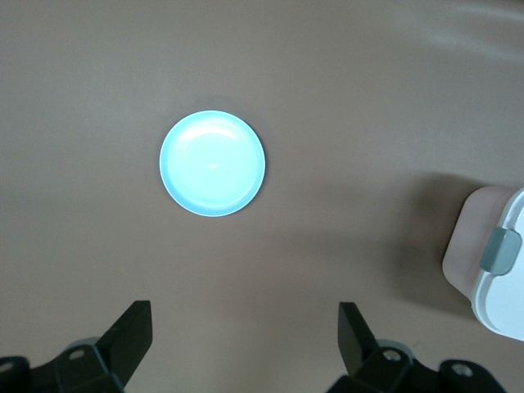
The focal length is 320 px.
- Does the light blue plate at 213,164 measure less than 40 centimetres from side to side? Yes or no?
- Yes.
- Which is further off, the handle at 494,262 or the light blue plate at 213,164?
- The light blue plate.
